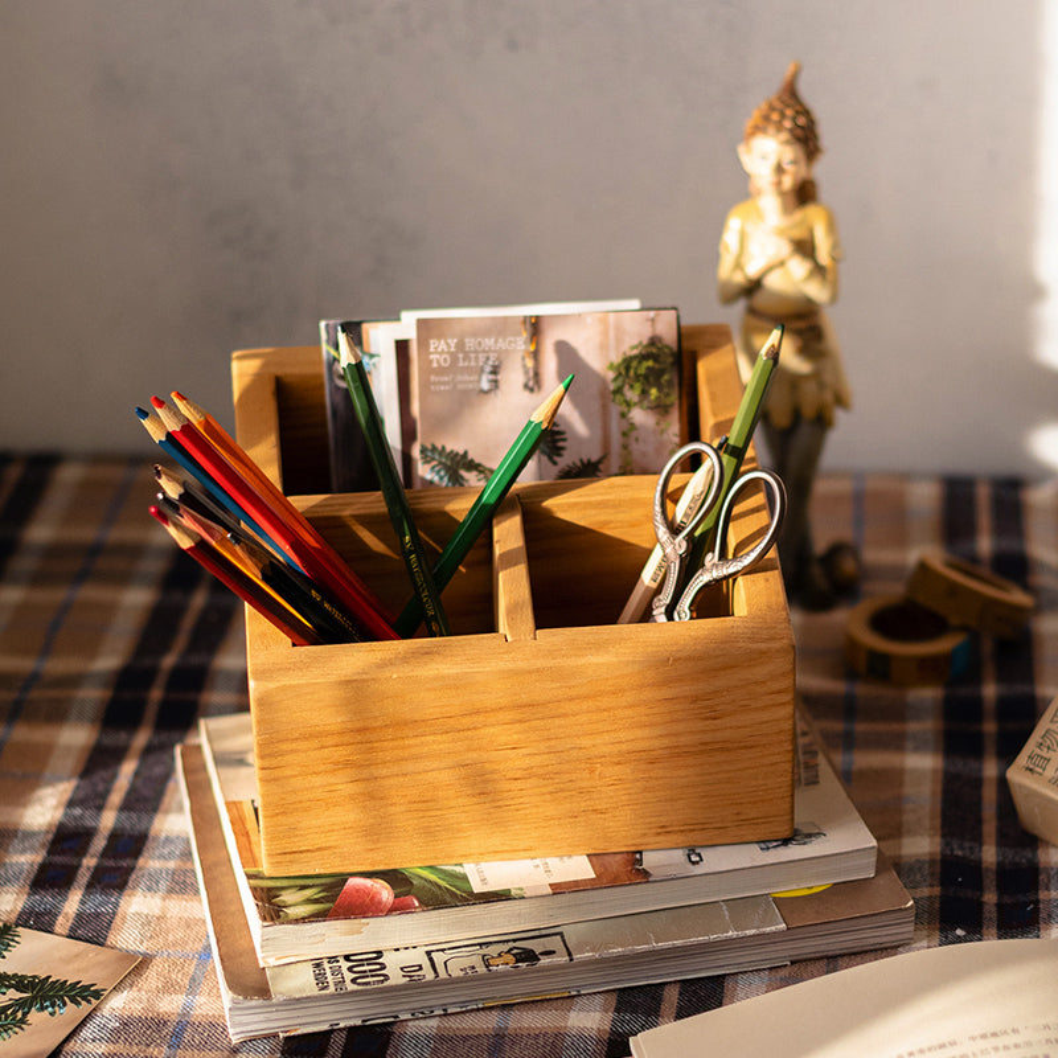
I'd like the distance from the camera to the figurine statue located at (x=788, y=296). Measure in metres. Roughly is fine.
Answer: 0.86 metres
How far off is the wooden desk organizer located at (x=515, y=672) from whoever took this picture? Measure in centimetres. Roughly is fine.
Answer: 65 centimetres
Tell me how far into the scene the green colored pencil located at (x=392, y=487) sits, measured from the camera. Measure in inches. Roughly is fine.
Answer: 27 inches
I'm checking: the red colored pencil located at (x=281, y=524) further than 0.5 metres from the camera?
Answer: yes
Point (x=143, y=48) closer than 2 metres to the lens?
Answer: yes
